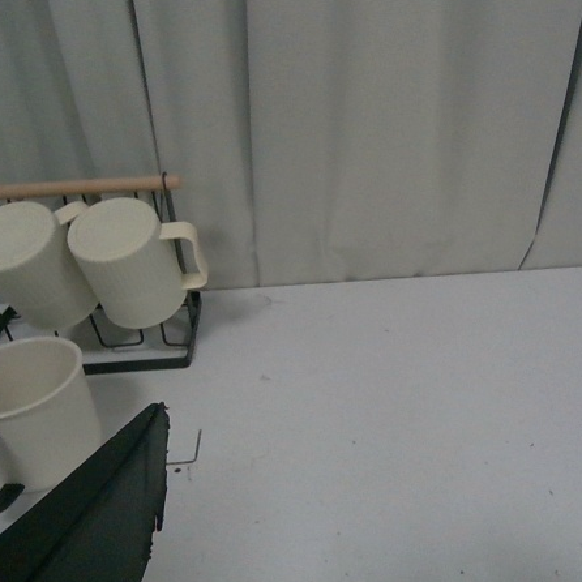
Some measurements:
[INFO] gap fingertips the small white cup at (16, 247): 41.4 cm
